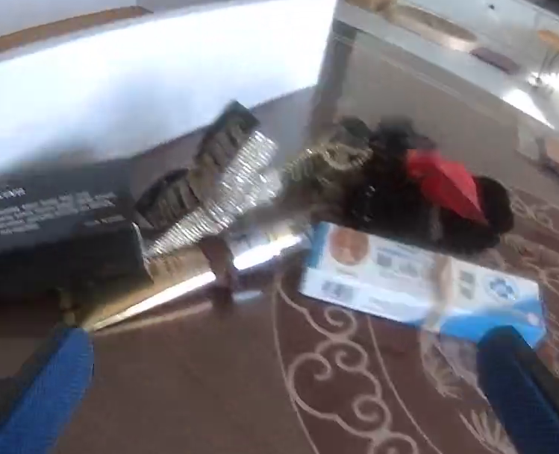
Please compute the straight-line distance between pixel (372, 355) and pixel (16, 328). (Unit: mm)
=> ~178 mm
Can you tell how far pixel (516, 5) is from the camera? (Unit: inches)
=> ~86.9 in
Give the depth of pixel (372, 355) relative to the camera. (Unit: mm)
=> ~222 mm
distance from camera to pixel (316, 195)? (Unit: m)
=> ~0.310 m
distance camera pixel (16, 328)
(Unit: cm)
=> ~19.6 cm
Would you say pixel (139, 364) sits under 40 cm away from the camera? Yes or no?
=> yes
